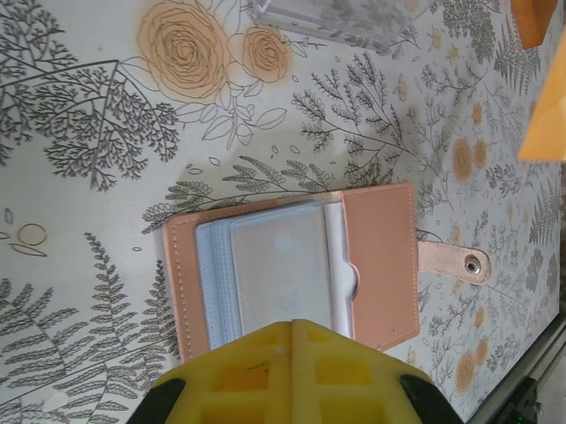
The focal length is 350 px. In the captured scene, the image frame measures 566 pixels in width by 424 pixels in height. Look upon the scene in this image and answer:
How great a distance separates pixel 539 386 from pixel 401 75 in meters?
0.510

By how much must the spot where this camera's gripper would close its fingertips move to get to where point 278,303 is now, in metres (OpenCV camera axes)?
(-0.005, 0.008, 0.066)

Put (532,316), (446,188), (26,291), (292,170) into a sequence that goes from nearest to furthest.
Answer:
(26,291)
(292,170)
(446,188)
(532,316)

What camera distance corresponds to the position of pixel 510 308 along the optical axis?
1.338 ft

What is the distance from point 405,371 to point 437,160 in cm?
24.9

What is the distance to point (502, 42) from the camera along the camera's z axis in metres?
0.362

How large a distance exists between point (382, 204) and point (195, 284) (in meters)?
0.121

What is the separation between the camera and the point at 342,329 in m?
0.194

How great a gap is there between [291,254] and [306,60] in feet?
0.343

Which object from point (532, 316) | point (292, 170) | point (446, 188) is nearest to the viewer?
point (292, 170)

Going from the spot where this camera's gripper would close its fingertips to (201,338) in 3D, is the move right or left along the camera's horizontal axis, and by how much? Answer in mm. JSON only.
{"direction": "left", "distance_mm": 37}

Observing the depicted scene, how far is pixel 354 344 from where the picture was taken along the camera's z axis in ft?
0.248

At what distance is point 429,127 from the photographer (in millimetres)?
270

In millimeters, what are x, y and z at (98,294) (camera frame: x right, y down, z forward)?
(-68, 30, 124)

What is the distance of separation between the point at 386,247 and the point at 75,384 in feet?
0.551

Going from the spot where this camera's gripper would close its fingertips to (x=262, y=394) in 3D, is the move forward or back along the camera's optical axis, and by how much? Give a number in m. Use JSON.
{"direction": "back", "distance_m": 0.034}

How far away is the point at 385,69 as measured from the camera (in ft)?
0.755

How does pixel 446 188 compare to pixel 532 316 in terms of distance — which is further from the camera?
pixel 532 316

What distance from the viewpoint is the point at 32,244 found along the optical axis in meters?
0.111

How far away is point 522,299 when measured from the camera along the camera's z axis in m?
0.433

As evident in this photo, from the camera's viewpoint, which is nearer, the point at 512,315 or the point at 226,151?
the point at 226,151

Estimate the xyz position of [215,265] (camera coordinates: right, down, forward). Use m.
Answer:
(-0.029, 0.022, 0.143)

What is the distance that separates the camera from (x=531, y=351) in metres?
0.474

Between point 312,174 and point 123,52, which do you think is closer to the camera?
point 123,52

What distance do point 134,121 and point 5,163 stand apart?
43mm

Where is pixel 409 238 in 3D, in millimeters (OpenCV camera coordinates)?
(79, 16, 221)

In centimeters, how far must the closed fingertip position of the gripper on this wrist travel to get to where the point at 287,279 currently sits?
6.9
